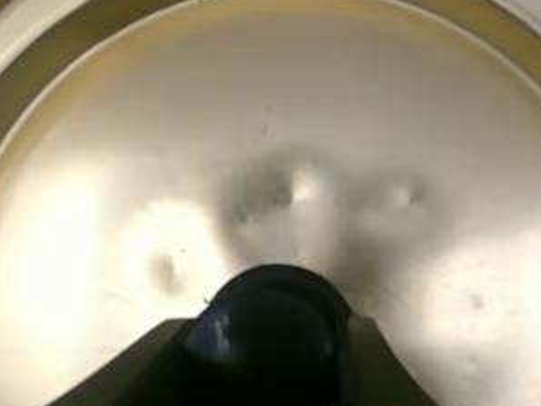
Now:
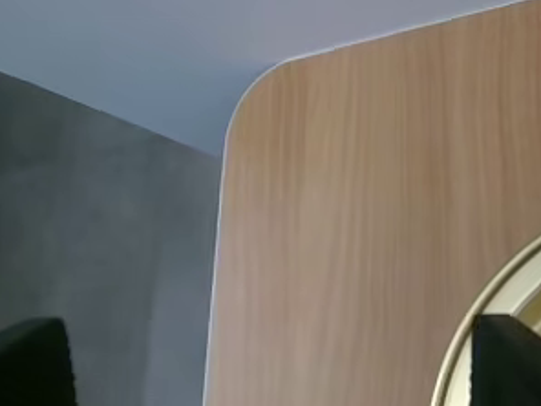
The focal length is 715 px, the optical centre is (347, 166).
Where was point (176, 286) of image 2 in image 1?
out of view
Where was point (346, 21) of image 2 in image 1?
out of view
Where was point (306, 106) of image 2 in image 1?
out of view
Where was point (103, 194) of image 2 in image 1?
out of view
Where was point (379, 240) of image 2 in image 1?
out of view
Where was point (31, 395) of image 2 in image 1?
on the gripper
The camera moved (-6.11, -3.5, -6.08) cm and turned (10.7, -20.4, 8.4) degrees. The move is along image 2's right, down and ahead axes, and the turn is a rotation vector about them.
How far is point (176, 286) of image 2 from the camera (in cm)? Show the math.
In image 1: out of view, so can't triangulate
Estimated depth ≈ 137.7 cm
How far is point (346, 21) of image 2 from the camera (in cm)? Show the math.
In image 1: out of view, so can't triangulate
Estimated depth ≈ 36.9 cm
